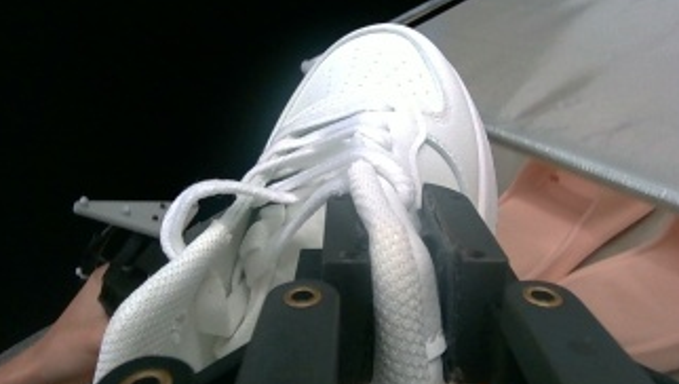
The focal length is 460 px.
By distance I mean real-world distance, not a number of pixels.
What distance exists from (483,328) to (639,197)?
16.5 cm

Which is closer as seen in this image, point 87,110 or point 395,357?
point 395,357

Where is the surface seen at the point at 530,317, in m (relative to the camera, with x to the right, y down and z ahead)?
(0.028, 0.019, 0.066)

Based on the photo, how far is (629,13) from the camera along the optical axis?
0.342 m

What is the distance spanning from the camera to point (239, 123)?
3.560 feet

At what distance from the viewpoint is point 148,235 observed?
34.4cm

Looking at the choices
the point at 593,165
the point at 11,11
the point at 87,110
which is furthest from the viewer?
the point at 87,110

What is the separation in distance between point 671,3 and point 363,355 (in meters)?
0.393

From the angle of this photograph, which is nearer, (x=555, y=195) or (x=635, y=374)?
(x=635, y=374)

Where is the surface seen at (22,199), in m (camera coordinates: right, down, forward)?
(-0.604, 0.014, 0.886)

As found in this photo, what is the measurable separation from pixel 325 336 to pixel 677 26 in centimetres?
36.9

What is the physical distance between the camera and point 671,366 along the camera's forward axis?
0.970ft

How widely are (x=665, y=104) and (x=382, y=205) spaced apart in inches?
9.38

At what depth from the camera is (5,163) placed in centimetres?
84.4

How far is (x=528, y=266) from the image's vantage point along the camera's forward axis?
37.1 cm

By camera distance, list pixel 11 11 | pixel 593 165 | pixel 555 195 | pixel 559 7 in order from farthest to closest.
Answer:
pixel 11 11, pixel 555 195, pixel 559 7, pixel 593 165

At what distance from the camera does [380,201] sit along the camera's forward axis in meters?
0.099

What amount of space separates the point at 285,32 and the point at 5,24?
1.730ft

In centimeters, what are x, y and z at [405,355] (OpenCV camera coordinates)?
(1.2, 2.9, 7.9)

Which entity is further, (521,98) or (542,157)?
(521,98)

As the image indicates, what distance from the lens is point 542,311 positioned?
0.068m

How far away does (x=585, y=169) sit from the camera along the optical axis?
218mm

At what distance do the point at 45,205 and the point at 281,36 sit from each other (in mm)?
607
